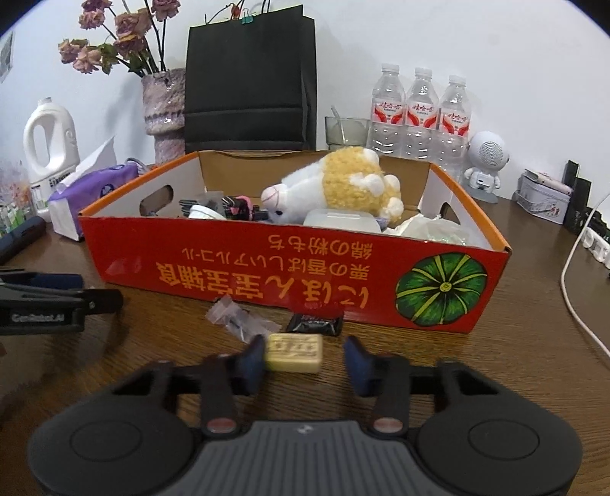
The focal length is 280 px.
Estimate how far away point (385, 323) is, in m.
0.19
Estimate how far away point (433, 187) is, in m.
0.30
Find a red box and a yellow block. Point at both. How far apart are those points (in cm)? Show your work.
Red box: at (289, 273), depth: about 17.4 cm
Yellow block: at (294, 351), depth: about 15.8 cm
Gap across the image: about 4.5 cm
Depth gap = 17.4 - 15.8 = 1.6 cm
Distance = sqrt(gap across the image^2 + depth gap^2) = sqrt(4.5^2 + 1.6^2) = 4.8 cm
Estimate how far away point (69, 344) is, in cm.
16.0
